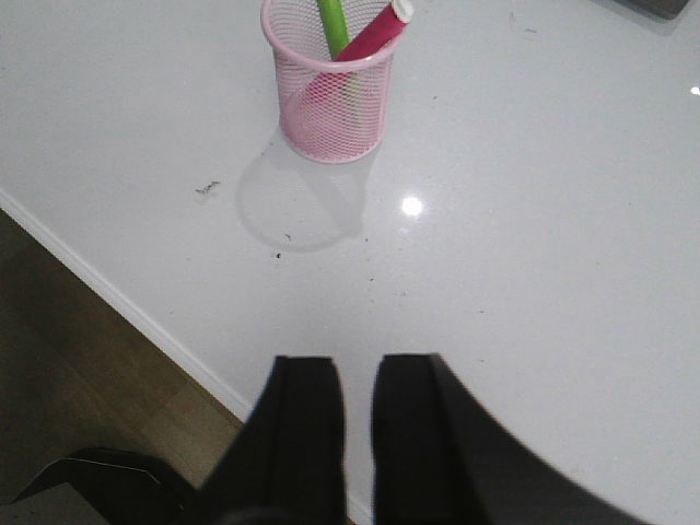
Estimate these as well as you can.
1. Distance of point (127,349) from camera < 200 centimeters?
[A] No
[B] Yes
B
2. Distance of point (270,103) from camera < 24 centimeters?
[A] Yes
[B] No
B
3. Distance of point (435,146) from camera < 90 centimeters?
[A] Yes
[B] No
A
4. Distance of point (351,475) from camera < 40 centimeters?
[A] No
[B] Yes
B
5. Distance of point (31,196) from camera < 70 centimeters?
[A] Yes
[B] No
A
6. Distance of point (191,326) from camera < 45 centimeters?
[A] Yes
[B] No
A
